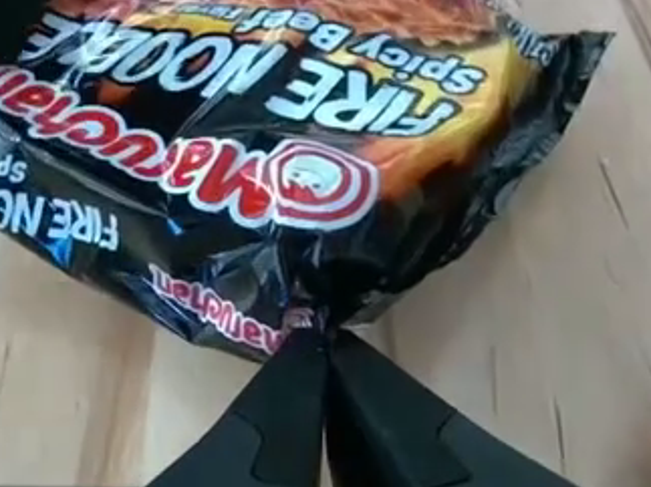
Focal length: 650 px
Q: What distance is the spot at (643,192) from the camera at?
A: 17.4 cm
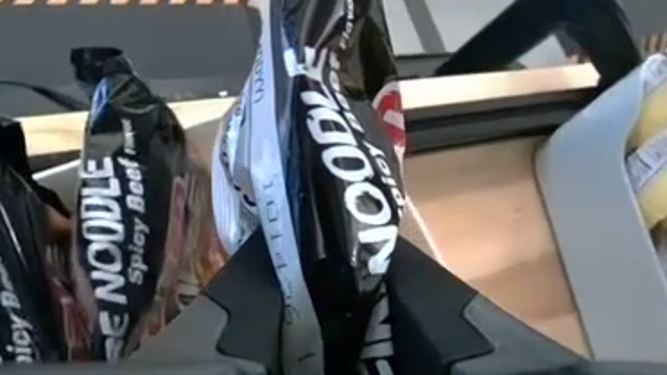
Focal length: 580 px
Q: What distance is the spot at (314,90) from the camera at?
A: 8.4 cm
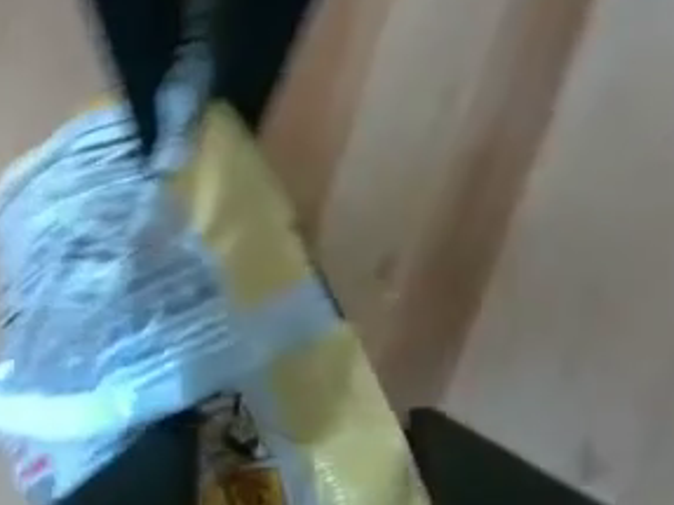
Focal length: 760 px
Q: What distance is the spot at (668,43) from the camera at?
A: 18.5 cm
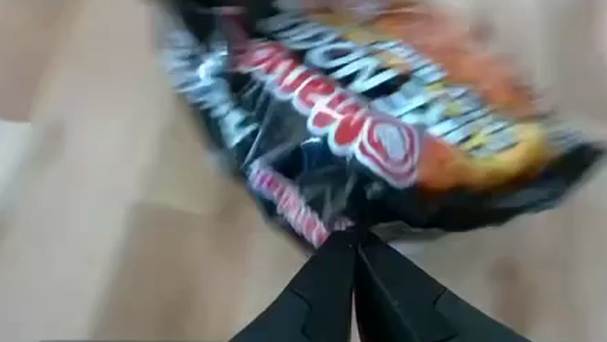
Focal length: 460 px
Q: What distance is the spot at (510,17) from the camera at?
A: 23.8 cm
